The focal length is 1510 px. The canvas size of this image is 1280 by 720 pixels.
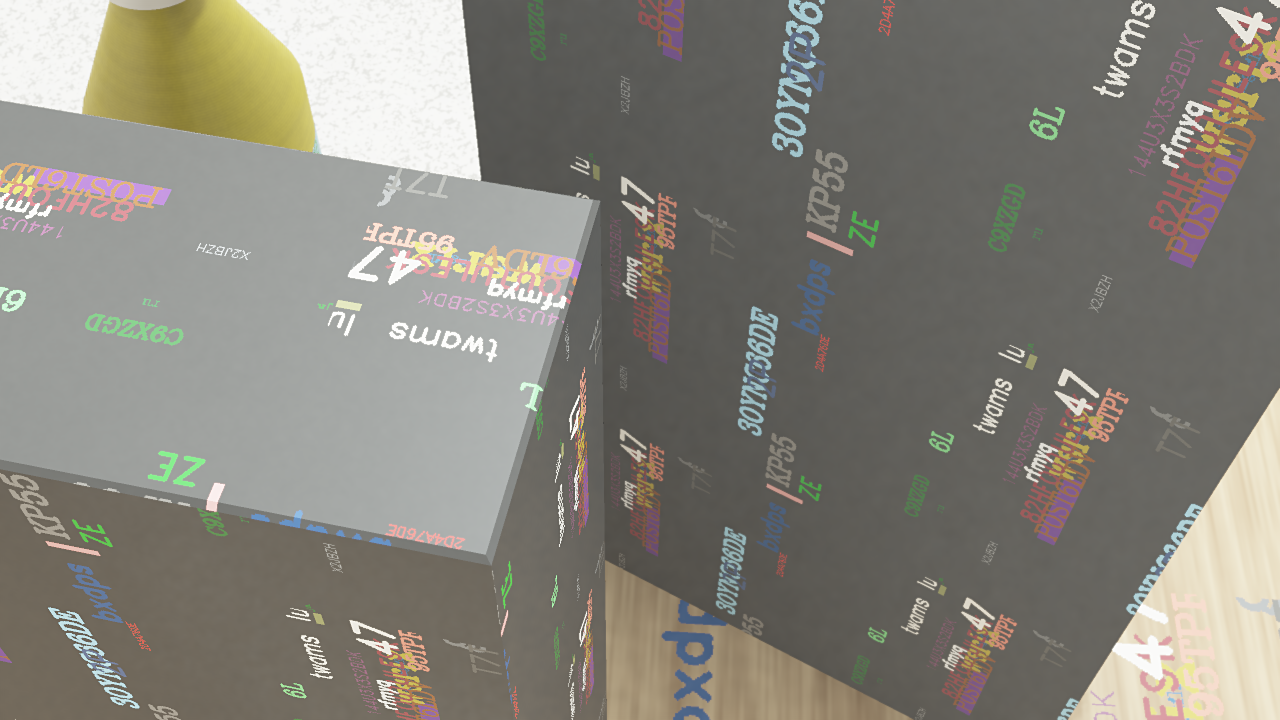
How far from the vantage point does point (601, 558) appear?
0.27 m

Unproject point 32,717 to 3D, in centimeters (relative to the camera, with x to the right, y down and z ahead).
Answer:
(-9.9, 5.8, 24.5)

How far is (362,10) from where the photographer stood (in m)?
1.66

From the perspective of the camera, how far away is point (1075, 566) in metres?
0.36

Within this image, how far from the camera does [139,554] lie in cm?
18.3

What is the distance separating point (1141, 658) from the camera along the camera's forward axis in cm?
47.6

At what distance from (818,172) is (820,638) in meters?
0.20

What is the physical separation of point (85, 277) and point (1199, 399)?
0.686 feet

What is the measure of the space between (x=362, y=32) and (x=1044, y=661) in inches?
54.21

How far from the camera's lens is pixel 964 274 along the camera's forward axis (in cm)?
30.4

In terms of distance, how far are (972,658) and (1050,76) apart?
0.682 ft

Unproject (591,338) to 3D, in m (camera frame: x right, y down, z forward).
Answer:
(-0.007, -0.003, 0.210)

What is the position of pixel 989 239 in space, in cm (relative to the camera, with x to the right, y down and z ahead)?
(6.8, -2.3, 29.3)

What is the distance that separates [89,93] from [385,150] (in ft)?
3.73

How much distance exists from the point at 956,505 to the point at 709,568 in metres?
0.11

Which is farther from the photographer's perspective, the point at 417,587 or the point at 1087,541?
the point at 1087,541

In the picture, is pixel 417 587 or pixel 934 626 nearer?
pixel 417 587

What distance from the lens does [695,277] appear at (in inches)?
13.84

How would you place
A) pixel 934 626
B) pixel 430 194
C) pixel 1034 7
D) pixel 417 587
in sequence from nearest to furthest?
pixel 417 587
pixel 430 194
pixel 1034 7
pixel 934 626

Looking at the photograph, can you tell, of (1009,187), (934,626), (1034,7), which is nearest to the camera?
(1034,7)

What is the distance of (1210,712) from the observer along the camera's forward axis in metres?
0.47

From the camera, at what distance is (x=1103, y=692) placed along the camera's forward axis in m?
0.47

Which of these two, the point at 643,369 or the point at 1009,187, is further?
the point at 643,369
